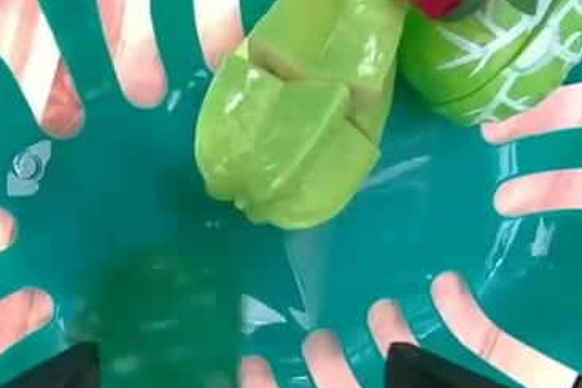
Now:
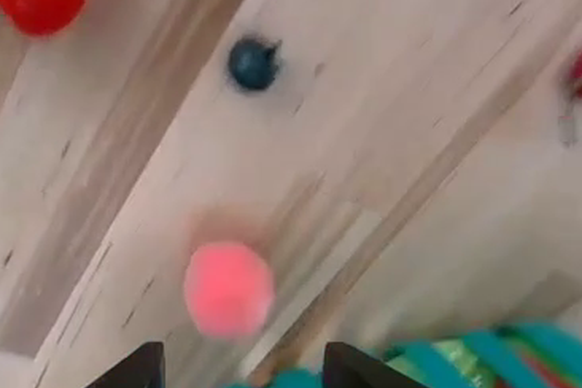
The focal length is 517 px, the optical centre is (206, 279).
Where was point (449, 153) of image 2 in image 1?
out of view
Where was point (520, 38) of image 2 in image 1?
out of view
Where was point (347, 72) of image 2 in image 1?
out of view
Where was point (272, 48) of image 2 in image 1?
out of view
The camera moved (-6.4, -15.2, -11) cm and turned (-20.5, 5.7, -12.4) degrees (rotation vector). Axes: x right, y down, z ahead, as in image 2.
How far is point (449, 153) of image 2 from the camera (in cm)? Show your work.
Same point in image 1: out of view, so can't triangulate
Estimated depth ≈ 18.0 cm
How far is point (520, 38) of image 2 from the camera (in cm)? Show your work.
Same point in image 1: out of view, so can't triangulate
Estimated depth ≈ 16.0 cm
